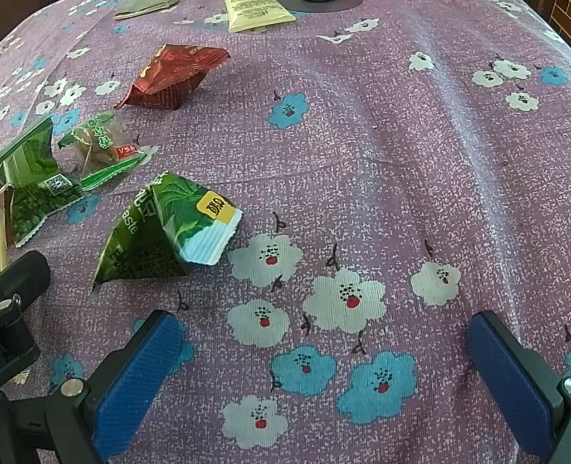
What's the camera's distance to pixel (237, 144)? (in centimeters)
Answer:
About 16.7 centimeters.
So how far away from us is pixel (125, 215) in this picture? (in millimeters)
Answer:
About 106 millimeters.
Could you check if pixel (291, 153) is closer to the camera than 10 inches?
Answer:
Yes.
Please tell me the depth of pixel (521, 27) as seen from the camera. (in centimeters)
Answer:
About 19.3 centimeters.
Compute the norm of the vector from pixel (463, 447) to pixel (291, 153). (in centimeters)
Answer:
About 14.1 centimeters.
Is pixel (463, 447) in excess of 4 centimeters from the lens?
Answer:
Yes.
